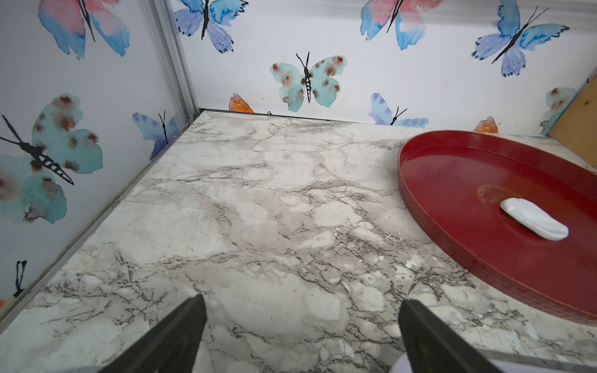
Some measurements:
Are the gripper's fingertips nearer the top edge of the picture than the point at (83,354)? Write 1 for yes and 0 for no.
1

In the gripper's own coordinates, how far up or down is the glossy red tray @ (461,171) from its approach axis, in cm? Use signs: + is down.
3.8

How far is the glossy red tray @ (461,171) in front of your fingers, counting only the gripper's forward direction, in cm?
24.8

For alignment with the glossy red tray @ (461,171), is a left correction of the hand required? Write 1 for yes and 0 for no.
0

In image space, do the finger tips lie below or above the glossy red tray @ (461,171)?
below

